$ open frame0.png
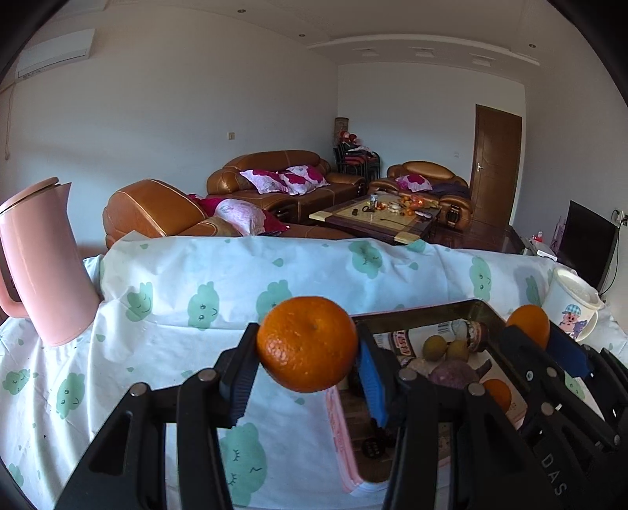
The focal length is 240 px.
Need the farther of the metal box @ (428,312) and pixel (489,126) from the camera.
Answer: pixel (489,126)
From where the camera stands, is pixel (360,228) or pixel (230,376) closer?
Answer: pixel (230,376)
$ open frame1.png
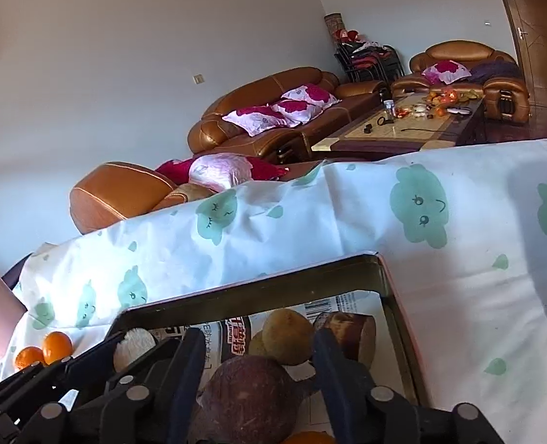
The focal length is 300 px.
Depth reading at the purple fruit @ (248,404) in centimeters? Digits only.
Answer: 11.2
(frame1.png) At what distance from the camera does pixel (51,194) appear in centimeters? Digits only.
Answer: 186.9
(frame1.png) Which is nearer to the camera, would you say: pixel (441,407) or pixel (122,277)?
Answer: pixel (441,407)
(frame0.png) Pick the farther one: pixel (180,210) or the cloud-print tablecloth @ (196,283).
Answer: pixel (180,210)
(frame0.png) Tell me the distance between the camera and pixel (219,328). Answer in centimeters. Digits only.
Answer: 25.8
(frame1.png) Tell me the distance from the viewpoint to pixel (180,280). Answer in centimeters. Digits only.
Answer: 27.0
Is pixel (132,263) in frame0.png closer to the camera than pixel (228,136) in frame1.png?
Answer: yep
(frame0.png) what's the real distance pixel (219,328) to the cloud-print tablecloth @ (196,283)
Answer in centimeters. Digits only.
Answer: 7.4
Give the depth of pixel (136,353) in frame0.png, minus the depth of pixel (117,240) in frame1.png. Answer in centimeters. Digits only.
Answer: -11.3
